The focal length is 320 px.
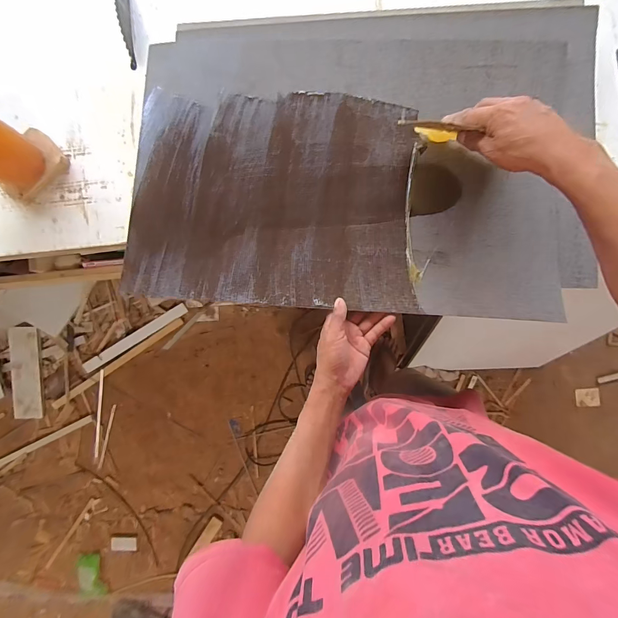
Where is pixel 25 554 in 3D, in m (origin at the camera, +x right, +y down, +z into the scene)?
(-1.174, 1.016, 1.341)

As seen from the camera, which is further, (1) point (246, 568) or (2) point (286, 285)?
(2) point (286, 285)

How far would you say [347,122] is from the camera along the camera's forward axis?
0.479 meters

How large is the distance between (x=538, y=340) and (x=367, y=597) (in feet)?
4.266

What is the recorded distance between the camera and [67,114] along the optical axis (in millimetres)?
544

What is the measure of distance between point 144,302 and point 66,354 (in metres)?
0.387

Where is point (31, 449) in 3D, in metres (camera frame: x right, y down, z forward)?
(-1.133, 0.573, 1.320)

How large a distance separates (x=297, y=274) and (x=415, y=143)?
0.848ft

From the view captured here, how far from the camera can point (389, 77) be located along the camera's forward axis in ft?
1.556

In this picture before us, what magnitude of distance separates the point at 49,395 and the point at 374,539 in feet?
5.188

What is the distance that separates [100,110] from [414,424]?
684 millimetres

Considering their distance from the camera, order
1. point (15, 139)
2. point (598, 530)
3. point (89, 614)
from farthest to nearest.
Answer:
point (89, 614) > point (15, 139) > point (598, 530)

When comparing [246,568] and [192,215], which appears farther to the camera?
[192,215]

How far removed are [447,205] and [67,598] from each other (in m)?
1.902

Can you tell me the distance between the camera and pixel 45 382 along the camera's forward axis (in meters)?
1.326

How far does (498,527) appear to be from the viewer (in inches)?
8.09

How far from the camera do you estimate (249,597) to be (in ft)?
0.904

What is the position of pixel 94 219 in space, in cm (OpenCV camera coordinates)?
(-36.0, -14.9, 54.3)

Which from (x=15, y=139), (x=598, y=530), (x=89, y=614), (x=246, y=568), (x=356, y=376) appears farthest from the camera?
(x=89, y=614)

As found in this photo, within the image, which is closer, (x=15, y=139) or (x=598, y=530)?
(x=598, y=530)

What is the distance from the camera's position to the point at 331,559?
22.6cm

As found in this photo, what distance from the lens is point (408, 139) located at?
47.5cm

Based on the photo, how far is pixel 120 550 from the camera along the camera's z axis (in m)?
1.299
